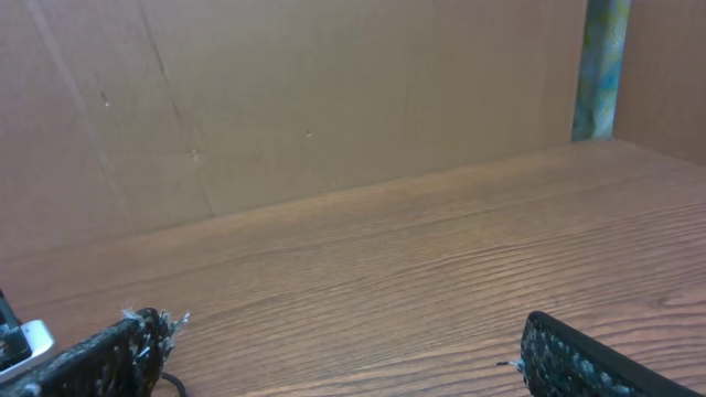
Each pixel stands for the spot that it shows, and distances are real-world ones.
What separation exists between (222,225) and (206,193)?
0.223 ft

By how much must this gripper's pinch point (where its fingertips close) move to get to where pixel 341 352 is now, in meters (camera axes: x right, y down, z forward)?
(-0.007, 0.103, 0.222)

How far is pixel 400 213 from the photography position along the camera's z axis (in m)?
0.528

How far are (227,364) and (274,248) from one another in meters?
0.190

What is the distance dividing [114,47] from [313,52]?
0.287 metres

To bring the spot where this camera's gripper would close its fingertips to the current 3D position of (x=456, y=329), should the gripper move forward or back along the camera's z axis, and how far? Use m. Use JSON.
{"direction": "forward", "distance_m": 0.223}

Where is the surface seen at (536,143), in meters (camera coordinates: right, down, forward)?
(0.341, -0.097, 0.652)

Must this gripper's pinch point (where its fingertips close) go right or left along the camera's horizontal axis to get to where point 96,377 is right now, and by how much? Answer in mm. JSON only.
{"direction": "left", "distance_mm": 48}

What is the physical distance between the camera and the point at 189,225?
2.020ft

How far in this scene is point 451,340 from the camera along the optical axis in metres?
0.308

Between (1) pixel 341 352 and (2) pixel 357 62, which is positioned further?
(2) pixel 357 62

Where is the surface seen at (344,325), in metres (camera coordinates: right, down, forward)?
(-0.005, 0.125, 0.345)

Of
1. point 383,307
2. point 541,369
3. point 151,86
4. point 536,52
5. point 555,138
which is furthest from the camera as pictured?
point 555,138

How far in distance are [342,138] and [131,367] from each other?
54.5cm

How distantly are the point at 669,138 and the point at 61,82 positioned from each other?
3.007ft

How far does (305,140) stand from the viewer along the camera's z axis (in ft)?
1.968

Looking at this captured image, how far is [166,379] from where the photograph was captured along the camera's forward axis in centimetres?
32.2

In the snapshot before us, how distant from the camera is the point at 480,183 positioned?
570mm

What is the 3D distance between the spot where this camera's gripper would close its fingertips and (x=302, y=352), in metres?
0.257

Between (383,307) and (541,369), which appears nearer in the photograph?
(541,369)

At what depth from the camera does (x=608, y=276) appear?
344mm

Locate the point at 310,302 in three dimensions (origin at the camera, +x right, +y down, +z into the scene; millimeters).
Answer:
(-42, 114, 384)

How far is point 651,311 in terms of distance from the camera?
0.981 feet

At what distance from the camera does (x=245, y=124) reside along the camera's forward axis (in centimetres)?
57.8

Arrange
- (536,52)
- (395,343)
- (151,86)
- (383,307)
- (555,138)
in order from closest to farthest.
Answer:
(395,343), (383,307), (151,86), (536,52), (555,138)

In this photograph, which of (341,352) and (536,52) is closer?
(341,352)

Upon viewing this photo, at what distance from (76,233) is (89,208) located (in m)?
0.056
